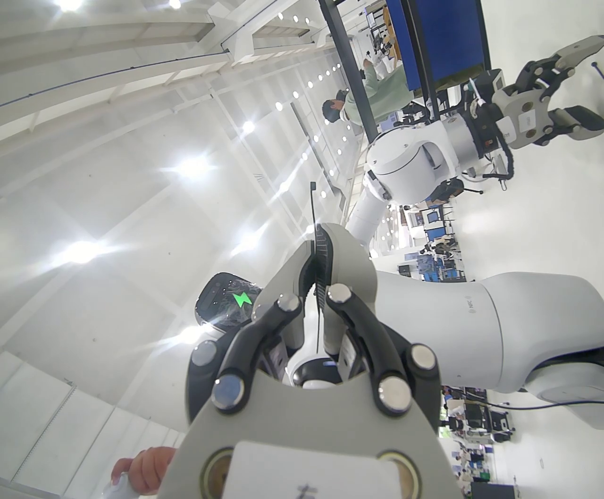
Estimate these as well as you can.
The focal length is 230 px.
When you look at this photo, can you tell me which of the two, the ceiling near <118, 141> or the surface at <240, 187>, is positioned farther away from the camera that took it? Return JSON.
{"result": "surface at <240, 187>"}

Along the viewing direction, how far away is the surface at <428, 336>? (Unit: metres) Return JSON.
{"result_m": 0.428}

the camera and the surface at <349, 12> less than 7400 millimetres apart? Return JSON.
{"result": true}

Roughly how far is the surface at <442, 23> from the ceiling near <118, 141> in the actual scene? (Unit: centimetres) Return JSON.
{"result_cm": 346.4}

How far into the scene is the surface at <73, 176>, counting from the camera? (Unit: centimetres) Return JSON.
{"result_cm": 225.0}

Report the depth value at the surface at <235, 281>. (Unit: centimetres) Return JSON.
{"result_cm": 64.7}

